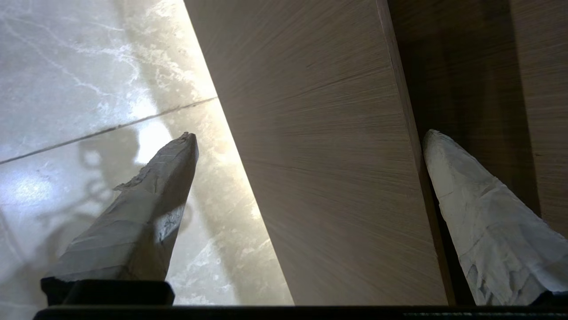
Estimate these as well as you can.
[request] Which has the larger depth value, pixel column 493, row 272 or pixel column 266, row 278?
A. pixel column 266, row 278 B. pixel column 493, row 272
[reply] A.
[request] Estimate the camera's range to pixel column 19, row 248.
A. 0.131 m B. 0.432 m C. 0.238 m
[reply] B.
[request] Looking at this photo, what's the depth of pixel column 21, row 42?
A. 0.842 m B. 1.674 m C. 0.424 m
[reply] C.
